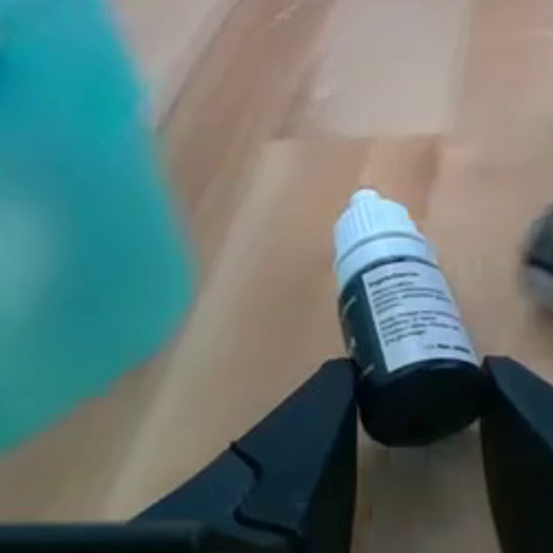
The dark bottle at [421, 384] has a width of 0.017 metres.
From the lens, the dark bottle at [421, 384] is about 0.097 metres away.
